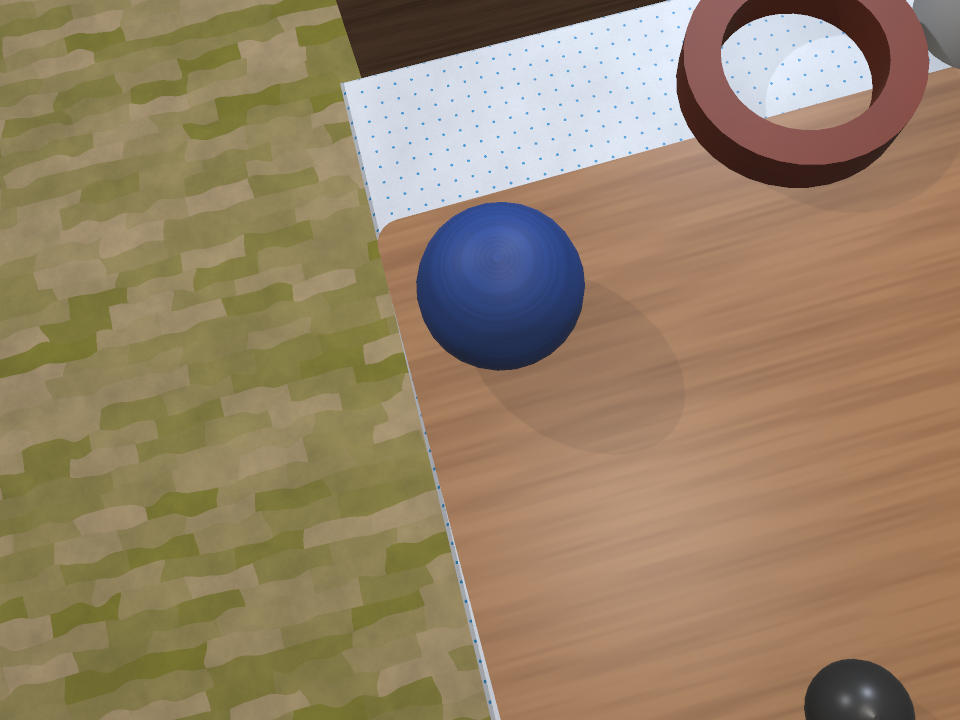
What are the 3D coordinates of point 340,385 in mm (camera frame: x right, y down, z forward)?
(-197, 36, 1336)

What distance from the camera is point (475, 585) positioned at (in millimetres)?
404

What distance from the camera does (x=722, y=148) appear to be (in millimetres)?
435

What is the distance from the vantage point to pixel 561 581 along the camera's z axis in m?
0.40

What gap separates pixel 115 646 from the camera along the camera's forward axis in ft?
4.14

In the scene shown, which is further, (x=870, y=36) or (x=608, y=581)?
(x=870, y=36)

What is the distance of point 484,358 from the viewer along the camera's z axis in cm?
38.3

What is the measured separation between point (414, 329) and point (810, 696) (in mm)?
224

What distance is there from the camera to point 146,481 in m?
1.32

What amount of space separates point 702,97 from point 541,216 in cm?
10.7

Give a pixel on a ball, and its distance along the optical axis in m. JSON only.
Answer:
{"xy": [500, 286], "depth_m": 0.364}

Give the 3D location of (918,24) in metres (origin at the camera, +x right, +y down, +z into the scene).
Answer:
(0.200, -0.153, 0.432)

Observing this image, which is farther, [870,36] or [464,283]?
[870,36]

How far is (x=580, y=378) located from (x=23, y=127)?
1.34 m

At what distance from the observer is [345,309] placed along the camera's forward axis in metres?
1.36

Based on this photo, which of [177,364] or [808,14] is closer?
[808,14]

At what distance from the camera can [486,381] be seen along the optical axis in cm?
42.6

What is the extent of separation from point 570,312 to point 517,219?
0.141 ft
